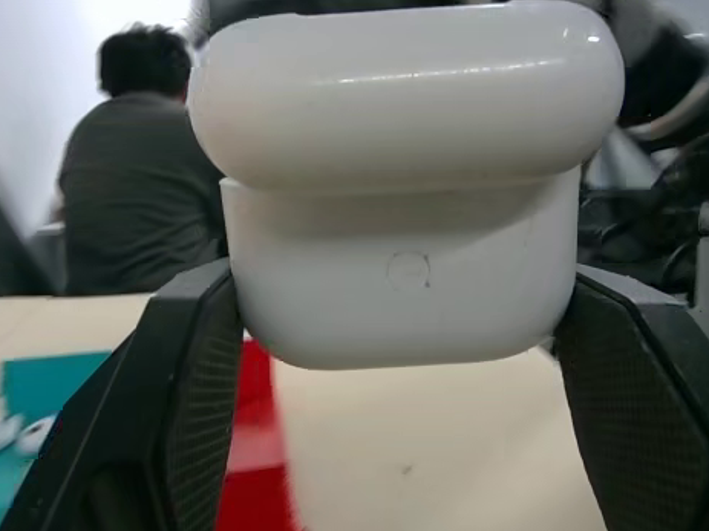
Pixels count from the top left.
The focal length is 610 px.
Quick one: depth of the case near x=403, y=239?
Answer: Estimated at 8.4 cm.
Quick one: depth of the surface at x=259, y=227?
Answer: Estimated at 8.6 cm.
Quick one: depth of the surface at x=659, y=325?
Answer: Estimated at 7.1 cm.
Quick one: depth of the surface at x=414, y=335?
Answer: Estimated at 8.7 cm.
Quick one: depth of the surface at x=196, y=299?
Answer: Estimated at 8.2 cm.
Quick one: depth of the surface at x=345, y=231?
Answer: Estimated at 8.4 cm.
